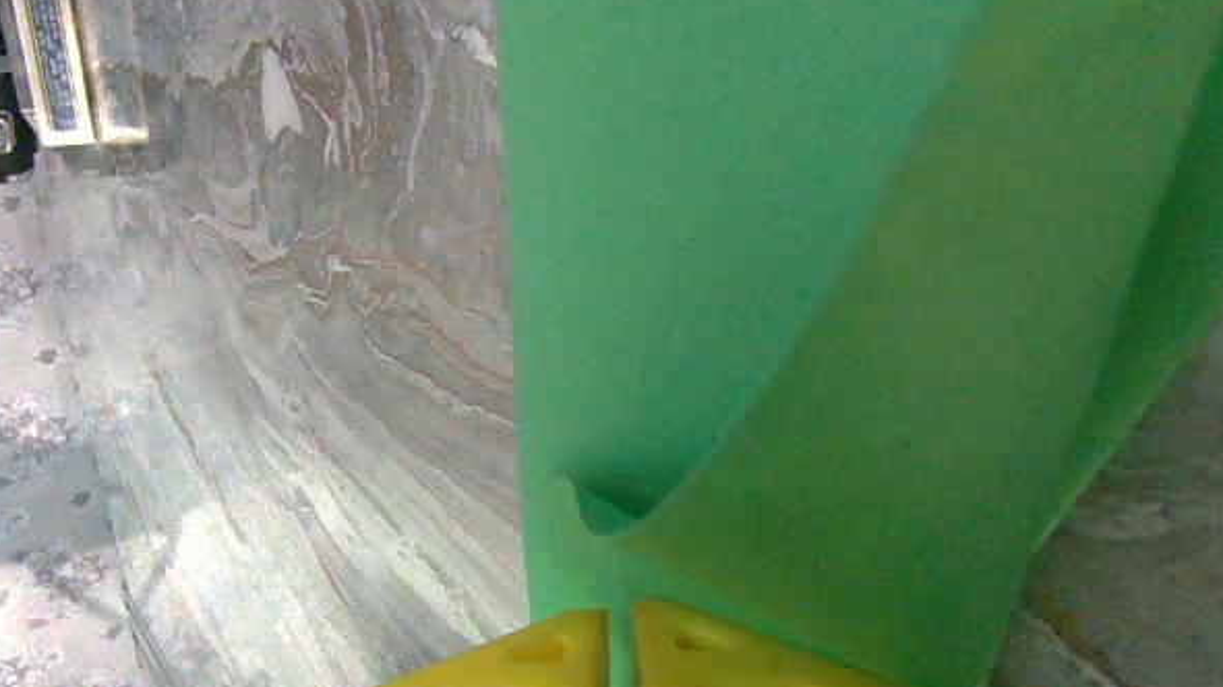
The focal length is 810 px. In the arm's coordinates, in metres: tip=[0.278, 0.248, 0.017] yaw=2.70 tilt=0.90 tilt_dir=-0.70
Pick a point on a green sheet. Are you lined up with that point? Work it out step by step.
Green sheet: pixel (890, 170)
Where the gripper would land if lowered straight down: (656, 627)
Gap right in the image ≈ 0.029 m
Gap up in the image ≈ 0.055 m
Image right, in the arm's axes = (cos(yaw), sin(yaw)) = (cos(2.70), sin(2.70)) = (-0.904, 0.427)
Image up, in the arm's axes = (-sin(yaw), cos(yaw)) = (-0.427, -0.904)
Move = gap right × image right + gap up × image up = 0.029 × (-0.904, 0.427) + 0.055 × (-0.427, -0.904) = (-0.050, -0.037) m
Target = tip + move = (0.278, 0.248) + (-0.050, -0.037) = (0.228, 0.211) m
Length of the move = √((-0.050)² + (-0.037)²) = 0.062 m
Lined up (within 0.02 m)? 0.062 ≥ 0.02, so no
